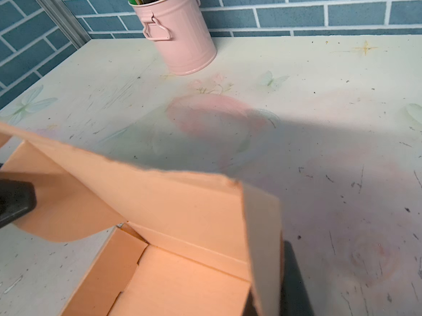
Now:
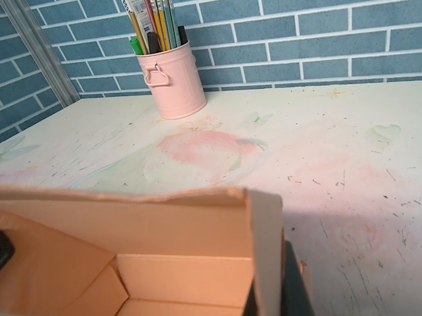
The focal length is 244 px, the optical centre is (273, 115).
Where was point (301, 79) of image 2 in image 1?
[326, 25]
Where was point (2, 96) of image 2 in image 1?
[12, 41]
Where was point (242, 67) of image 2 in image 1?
[255, 9]
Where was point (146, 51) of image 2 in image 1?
[139, 0]
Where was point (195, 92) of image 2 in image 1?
[202, 44]
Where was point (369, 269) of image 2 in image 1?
[376, 301]
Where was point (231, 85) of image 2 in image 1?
[243, 30]
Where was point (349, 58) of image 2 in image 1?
[388, 2]
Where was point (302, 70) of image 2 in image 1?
[327, 15]
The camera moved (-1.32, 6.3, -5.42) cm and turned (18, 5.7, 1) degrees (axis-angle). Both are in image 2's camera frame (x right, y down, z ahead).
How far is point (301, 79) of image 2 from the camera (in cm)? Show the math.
Same point in image 1: (326, 25)
Lens distortion: small, but non-square pixels can throw off triangulation
Estimated depth ≈ 50.5 cm
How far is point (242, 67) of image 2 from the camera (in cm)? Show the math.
Same point in image 1: (255, 9)
Lens distortion: small, but non-square pixels can throw off triangulation
Estimated depth ≈ 52.3 cm
